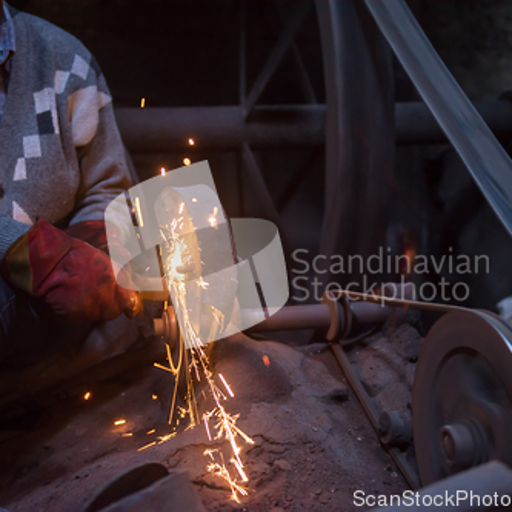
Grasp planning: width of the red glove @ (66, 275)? The red glove @ (66, 275) is approximately 0.15 metres in width.
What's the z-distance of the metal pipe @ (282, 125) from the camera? The metal pipe @ (282, 125) has a depth from the camera of 2.44 metres.
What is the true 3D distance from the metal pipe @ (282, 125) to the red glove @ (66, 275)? Measured in 3D, the distance from the metal pipe @ (282, 125) to the red glove @ (66, 275) is 1.46 metres.
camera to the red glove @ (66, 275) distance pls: Judging by eye, the red glove @ (66, 275) is 1.18 metres from the camera.
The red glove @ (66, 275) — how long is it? Physically, the red glove @ (66, 275) is about 0.30 metres in length.
